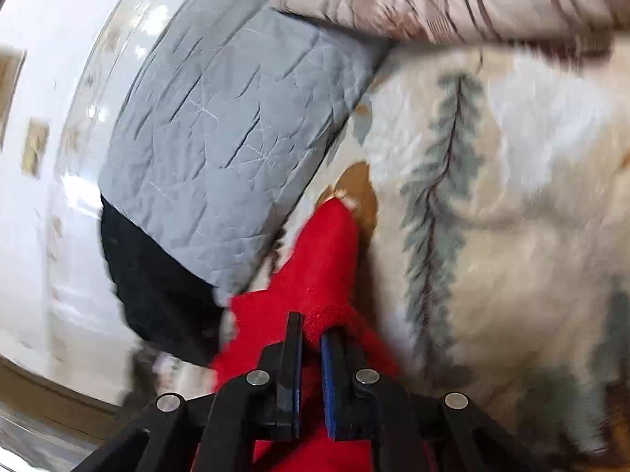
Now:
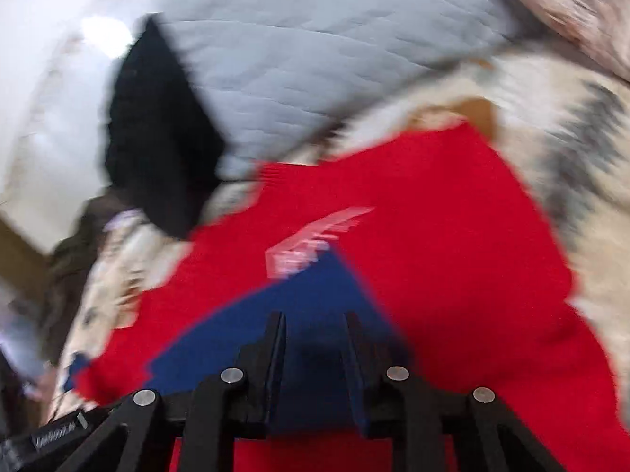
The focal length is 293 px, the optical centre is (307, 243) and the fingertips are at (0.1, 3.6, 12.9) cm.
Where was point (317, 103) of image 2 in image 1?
[251, 228]
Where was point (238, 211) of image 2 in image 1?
[234, 337]
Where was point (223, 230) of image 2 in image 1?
[230, 353]
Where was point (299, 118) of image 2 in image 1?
[244, 246]
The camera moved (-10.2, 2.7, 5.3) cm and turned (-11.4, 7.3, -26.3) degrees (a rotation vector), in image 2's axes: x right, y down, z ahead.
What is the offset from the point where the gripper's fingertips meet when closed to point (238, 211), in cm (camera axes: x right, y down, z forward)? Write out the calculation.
In image 1: (234, 337)
Lens distortion: too large to triangulate
Depth by eye ≈ 29.8 cm
Right of the camera = (x - centre x) * depth / focal length = (238 - 307) * 29.8 / 293 = -7.0 cm
Down from the camera = (y - centre y) * depth / focal length = (211 - 243) * 29.8 / 293 = -3.3 cm
Offset = (right, down, depth) - fingertips = (-7.0, -3.3, 29.8) - (0.1, 3.6, 12.9) = (-7.1, -6.9, 16.9) cm
Between the fingers? no
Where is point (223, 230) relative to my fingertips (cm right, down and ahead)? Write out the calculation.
In image 1: (230, 353)
Lens distortion: too large to triangulate
Depth by eye ≈ 29.4 cm
Right of the camera ≈ -8.7 cm
Down from the camera ≈ -1.3 cm
Offset = (right, down, depth) - fingertips = (-8.7, -1.3, 29.4) - (0.1, 3.6, 12.9) = (-8.8, -4.9, 16.5) cm
Between the fingers? no
